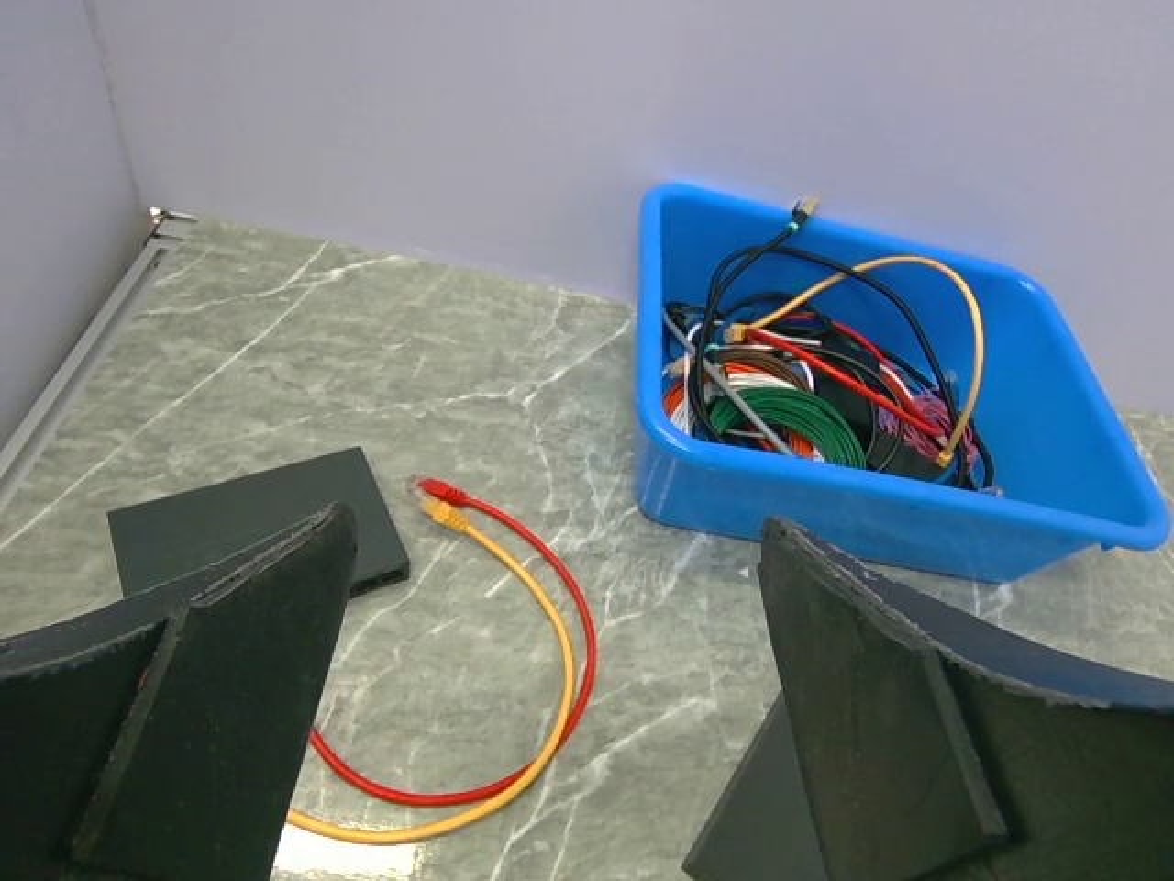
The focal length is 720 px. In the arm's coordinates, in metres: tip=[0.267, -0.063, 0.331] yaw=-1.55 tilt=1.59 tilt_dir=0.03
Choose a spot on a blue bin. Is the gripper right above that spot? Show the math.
Blue bin: at (864, 514)
Spot straight below the gripper: (430, 848)
Error right in the image: about 0.263 m
Error up in the image: about 0.210 m
Image right, in the arm's axes = (cos(yaw), sin(yaw)) = (cos(-1.55), sin(-1.55)) = (0.021, -1.000)
Image up, in the arm's axes = (-sin(yaw), cos(yaw)) = (1.000, 0.021)
Move = error right * image right + error up * image up = 0.263 * (0.021, -1.000) + 0.210 * (1.000, 0.021) = (0.216, -0.259) m
New position = tip + move = (0.267, -0.063) + (0.216, -0.259) = (0.483, -0.322) m
Distance to move = sqrt(0.216^2 + (-0.259)^2) = 0.337 m
Lined up (within 0.02 m)? 0.337 >= 0.02, so no
